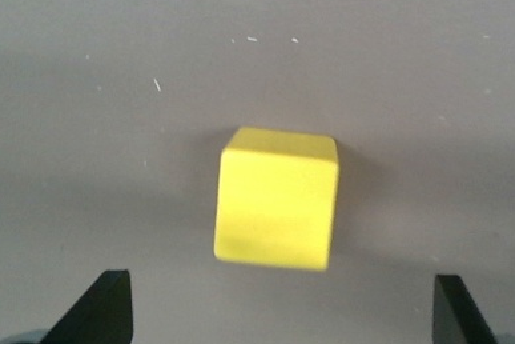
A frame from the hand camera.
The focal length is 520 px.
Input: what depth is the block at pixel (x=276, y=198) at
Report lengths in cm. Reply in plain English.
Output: 22.2 centimeters, roughly.
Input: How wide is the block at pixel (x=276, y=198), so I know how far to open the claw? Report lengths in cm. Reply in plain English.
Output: I'd say 5.2 centimeters.
